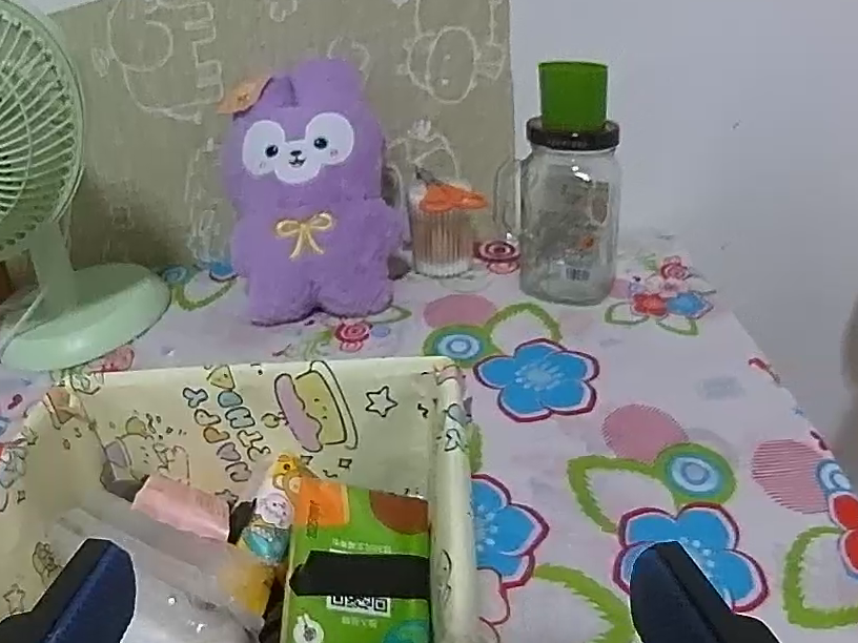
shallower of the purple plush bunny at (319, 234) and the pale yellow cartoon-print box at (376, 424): The pale yellow cartoon-print box.
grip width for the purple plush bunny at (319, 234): 12 cm.
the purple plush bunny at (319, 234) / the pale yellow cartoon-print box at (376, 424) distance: 24 cm.
